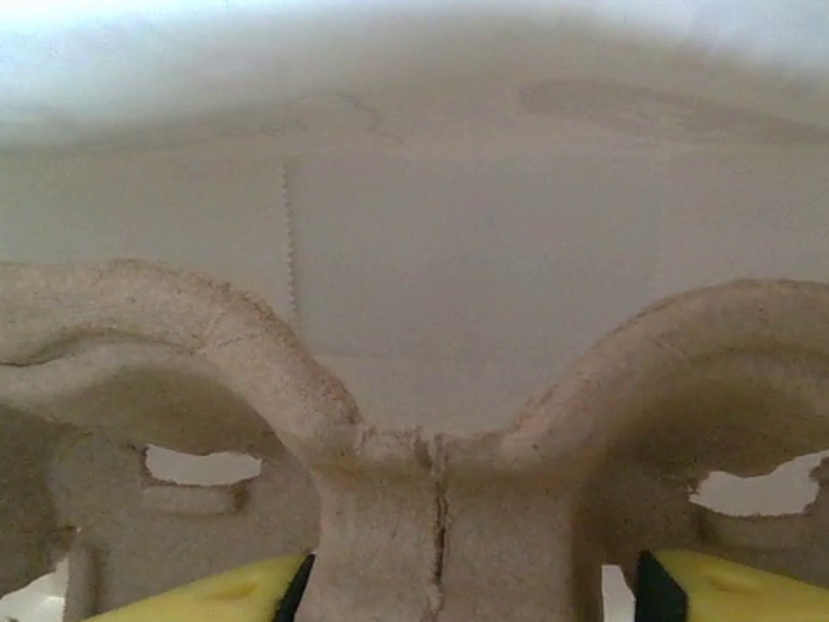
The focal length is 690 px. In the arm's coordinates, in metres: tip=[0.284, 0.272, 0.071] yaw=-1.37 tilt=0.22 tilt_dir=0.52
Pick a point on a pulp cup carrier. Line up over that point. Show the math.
Pulp cup carrier: pixel (436, 483)
Spot straight below the gripper: (482, 582)
Error right in the image ≈ -0.004 m
Error up in the image ≈ 0.021 m
Image right, in the arm's axes = (cos(yaw), sin(yaw)) = (cos(-1.37), sin(-1.37)) = (0.199, -0.980)
Image up, in the arm's axes = (-sin(yaw), cos(yaw)) = (0.980, 0.199)
Move = error right × image right + error up × image up = -0.004 × (0.199, -0.980) + 0.021 × (0.980, 0.199) = (0.020, 0.008) m
New position = tip + move = (0.284, 0.272) + (0.020, 0.008) = (0.304, 0.280) m
Length of the move = √(0.020² + 0.008²) = 0.022 m
Lined up before moving (within 0.02 m)? 0.022 ≥ 0.02, so no
